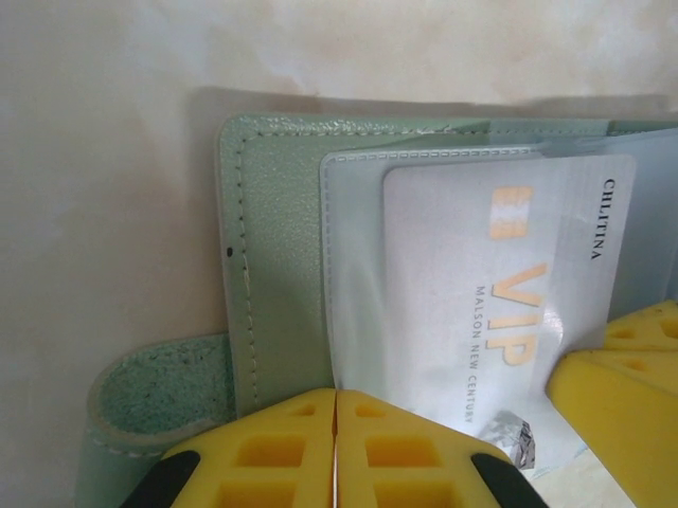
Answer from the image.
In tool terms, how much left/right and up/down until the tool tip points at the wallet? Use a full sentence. Lining the jaws up with the wallet requires a translation of 0.03 metres to the left and 0.01 metres up.
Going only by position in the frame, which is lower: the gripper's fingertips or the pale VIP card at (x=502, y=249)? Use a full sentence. In the frame, the gripper's fingertips appear lower than the pale VIP card at (x=502, y=249).
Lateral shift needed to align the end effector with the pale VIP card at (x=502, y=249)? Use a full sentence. Measured left/right from the fingertips, the pale VIP card sits 0.04 metres to the right.
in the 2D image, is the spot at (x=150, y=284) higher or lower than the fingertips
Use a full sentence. The spot at (x=150, y=284) is higher in the 2D image.
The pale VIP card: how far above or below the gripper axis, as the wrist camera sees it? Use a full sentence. In the gripper frame, the pale VIP card's up/down displacement from the approach line is 0.03 metres up.
